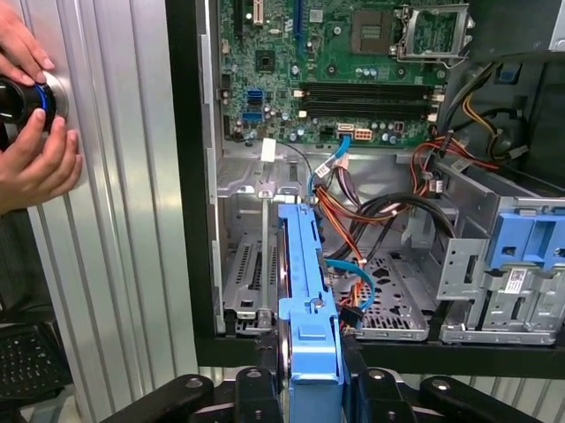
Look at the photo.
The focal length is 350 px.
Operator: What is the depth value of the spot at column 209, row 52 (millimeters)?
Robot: ~235mm
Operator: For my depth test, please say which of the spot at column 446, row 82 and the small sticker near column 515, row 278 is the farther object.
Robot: the spot at column 446, row 82
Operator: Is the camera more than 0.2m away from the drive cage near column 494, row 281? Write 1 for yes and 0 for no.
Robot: 1
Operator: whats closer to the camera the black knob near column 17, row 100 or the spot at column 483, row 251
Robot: the spot at column 483, row 251
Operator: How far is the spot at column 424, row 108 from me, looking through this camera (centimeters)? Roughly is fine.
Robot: ~38cm
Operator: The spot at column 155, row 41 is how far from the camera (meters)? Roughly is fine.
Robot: ~0.39m
